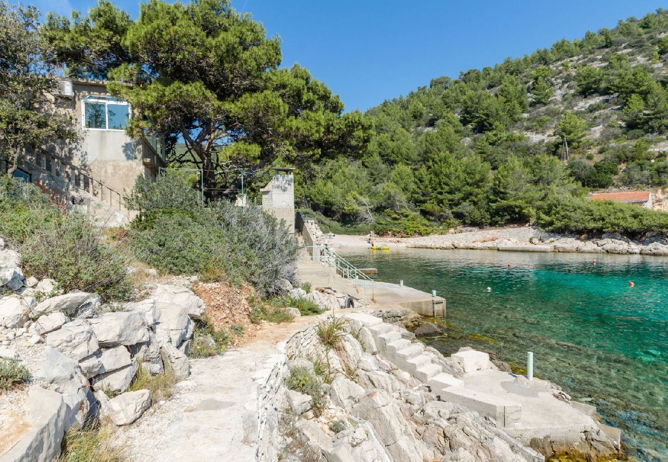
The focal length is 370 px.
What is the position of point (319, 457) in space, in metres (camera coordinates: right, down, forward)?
(-0.18, 2.93, 4.84)

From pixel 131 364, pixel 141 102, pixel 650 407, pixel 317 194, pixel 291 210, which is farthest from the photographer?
pixel 317 194

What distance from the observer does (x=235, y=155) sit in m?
16.2

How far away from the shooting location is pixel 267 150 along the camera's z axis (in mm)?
17953

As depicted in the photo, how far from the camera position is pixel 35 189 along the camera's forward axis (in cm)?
901

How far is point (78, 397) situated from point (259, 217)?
8687mm

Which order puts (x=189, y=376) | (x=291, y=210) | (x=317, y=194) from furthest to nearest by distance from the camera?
(x=317, y=194), (x=291, y=210), (x=189, y=376)

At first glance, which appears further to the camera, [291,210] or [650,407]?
[291,210]

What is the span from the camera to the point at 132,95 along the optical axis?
1452 cm

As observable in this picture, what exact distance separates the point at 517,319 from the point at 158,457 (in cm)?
1408

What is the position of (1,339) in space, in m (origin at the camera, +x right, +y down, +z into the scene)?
(-3.34, 1.09, 3.76)

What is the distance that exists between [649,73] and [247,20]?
87.2 m

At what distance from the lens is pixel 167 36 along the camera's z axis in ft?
47.6

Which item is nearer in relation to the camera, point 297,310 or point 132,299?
point 132,299

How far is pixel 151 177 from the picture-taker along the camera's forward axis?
58.7ft

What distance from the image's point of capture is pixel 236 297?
847 centimetres

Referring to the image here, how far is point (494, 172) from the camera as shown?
192ft

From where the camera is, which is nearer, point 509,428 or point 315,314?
point 509,428

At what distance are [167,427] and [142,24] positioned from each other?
16.3 meters

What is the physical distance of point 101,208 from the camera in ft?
42.7

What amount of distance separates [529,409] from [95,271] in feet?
25.7

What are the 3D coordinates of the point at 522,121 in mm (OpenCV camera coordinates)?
(38787, -22428, 76750)

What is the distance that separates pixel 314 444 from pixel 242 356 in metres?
1.97
